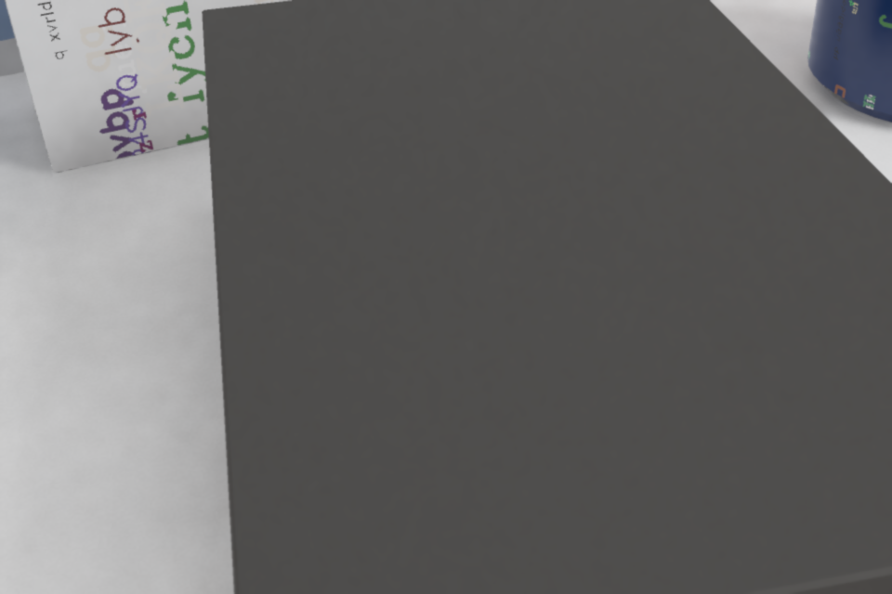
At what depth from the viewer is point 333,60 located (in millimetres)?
321

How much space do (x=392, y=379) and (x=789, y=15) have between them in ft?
1.161

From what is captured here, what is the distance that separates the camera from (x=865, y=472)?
0.187m

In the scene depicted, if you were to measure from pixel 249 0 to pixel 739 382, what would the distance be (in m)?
0.260

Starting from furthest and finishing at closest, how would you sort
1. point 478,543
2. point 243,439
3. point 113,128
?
point 113,128 > point 243,439 > point 478,543

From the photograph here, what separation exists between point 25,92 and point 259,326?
0.948 ft

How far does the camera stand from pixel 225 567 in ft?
0.861

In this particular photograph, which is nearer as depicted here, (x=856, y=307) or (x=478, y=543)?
(x=478, y=543)

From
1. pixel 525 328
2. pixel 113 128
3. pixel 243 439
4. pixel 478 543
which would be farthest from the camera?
pixel 113 128

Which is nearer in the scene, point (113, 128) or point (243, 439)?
point (243, 439)

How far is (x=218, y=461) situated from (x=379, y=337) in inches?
3.51

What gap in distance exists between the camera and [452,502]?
18.5 cm

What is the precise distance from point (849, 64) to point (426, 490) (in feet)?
0.960

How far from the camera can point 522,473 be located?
190mm

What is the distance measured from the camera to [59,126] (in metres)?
0.402

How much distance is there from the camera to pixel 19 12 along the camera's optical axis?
376 millimetres

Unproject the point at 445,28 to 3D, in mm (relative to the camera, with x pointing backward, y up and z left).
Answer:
(-336, 78, 0)

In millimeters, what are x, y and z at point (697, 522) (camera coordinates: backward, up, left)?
(-180, -35, -39)

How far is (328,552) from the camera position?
0.583 ft

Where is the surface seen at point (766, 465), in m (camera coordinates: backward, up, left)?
(-0.189, -0.027, -0.052)

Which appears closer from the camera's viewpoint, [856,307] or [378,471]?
[378,471]

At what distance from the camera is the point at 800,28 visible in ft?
1.595

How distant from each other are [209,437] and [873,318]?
0.540ft
